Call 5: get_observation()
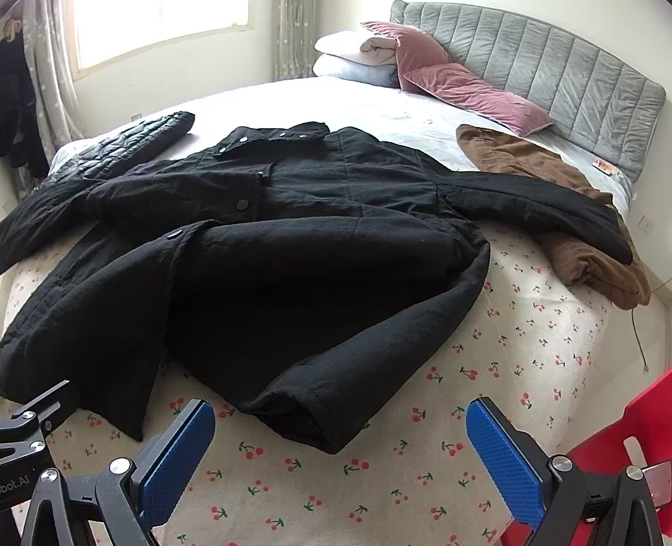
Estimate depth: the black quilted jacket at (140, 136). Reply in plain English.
The black quilted jacket at (140, 136) sits 0.606 m from the camera.
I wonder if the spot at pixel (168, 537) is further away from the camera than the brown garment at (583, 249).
nope
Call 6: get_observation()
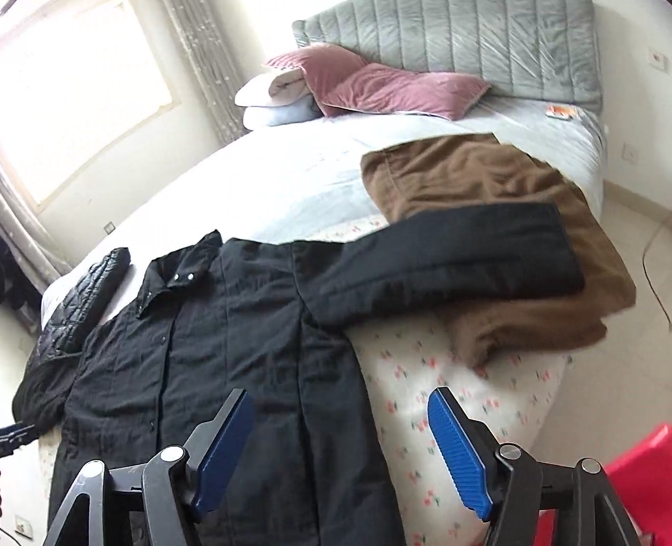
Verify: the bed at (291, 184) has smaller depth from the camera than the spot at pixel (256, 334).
nope
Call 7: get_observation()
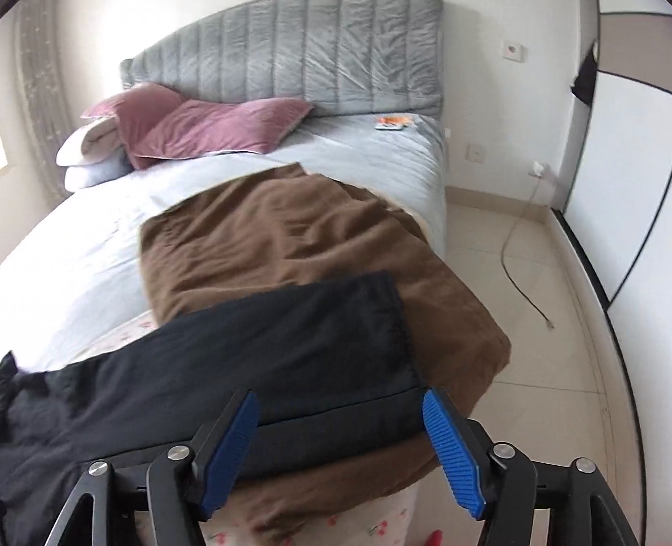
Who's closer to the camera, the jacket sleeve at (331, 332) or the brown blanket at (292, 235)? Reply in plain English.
Weighing the jacket sleeve at (331, 332) against the brown blanket at (292, 235) for camera distance, the nearer is the jacket sleeve.
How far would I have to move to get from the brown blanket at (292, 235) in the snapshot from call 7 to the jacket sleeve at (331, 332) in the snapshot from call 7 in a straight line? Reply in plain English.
In the real scene, the brown blanket at (292, 235) in the snapshot from call 7 and the jacket sleeve at (331, 332) in the snapshot from call 7 are separated by 0.196 m, point to point.
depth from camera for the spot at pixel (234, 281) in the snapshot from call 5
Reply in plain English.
The distance from the camera to the spot at pixel (234, 281) in the snapshot from call 5 is 0.222 m.
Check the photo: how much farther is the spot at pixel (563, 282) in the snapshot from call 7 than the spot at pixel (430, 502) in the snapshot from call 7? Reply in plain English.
Seen from the camera, the spot at pixel (563, 282) in the snapshot from call 7 lies further off than the spot at pixel (430, 502) in the snapshot from call 7 by about 0.460 m.
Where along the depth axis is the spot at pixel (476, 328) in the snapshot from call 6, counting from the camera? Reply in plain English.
Measured from the camera, the spot at pixel (476, 328) in the snapshot from call 6 is 0.299 m away.
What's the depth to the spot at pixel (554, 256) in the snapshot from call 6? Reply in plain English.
The spot at pixel (554, 256) in the snapshot from call 6 lies at roughly 0.313 m from the camera.
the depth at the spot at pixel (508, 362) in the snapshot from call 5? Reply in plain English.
Seen from the camera, the spot at pixel (508, 362) in the snapshot from call 5 lies at a depth of 0.254 m.
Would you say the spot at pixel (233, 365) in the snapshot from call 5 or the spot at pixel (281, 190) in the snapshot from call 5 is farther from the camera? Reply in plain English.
Of the two, the spot at pixel (233, 365) in the snapshot from call 5 and the spot at pixel (281, 190) in the snapshot from call 5, the farther is the spot at pixel (281, 190) in the snapshot from call 5.
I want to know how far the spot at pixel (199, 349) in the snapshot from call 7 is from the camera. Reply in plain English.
Along the camera's viewing axis, the spot at pixel (199, 349) in the snapshot from call 7 is 0.266 m out.
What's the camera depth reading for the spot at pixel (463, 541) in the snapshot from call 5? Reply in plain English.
The distance between the lens and the spot at pixel (463, 541) in the snapshot from call 5 is 0.135 m.
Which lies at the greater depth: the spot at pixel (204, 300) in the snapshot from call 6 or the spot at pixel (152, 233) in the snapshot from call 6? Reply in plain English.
Comparing the spot at pixel (152, 233) in the snapshot from call 6 and the spot at pixel (204, 300) in the snapshot from call 6, the more distant object is the spot at pixel (152, 233) in the snapshot from call 6.
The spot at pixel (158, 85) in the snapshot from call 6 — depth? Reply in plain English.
Along the camera's viewing axis, the spot at pixel (158, 85) in the snapshot from call 6 is 1.868 m out.
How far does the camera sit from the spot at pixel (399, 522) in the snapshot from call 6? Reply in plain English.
From the lens, the spot at pixel (399, 522) in the snapshot from call 6 is about 0.203 m away.
